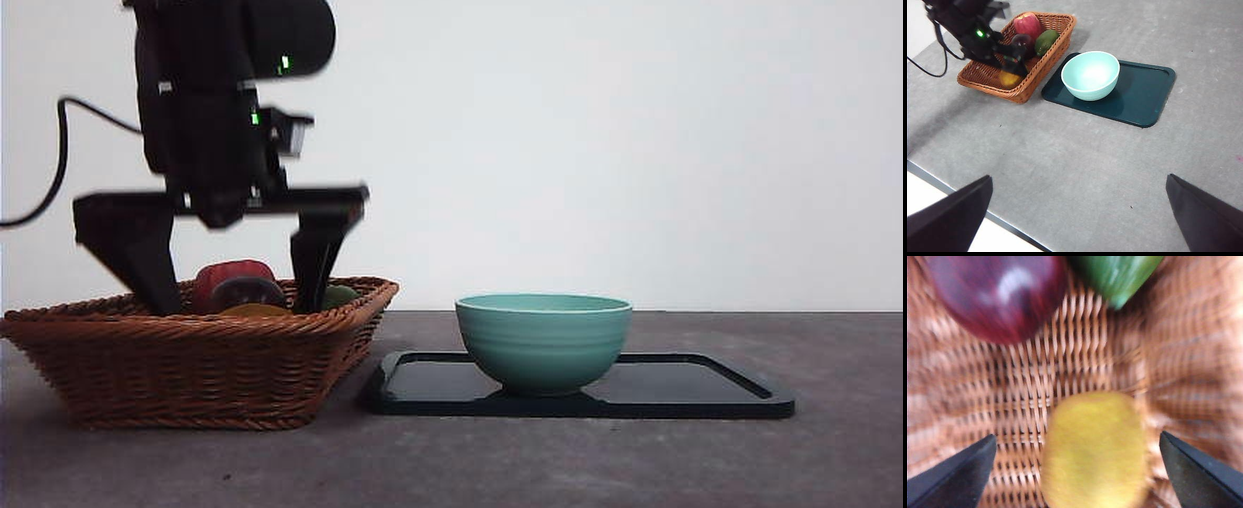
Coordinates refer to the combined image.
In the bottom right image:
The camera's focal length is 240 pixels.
Prompt: How far is it, along the gripper's heading, from the fingertips to the green fruit seen at (x=1117, y=274) (centimetres)? Just the number.
Response: 1.2

Prompt: What move do the gripper fingers need, in their own frame, to reach the dark red fruit seen at (x=996, y=295) (centimetres)?
Response: left by 3.4, up by 7.0, back by 0.3

Prompt: to reach the green fruit seen at (x=1117, y=274) do the jaws go right?
Response: Yep.

Prompt: According to the camera on the gripper, do we move up or down to point at the green fruit seen at (x=1117, y=274)?
Response: up

Prompt: Give the lateral move that would center the gripper on the yellow-orange fruit seen at (x=1096, y=451). Answer in centimetres.
Response: right by 0.7

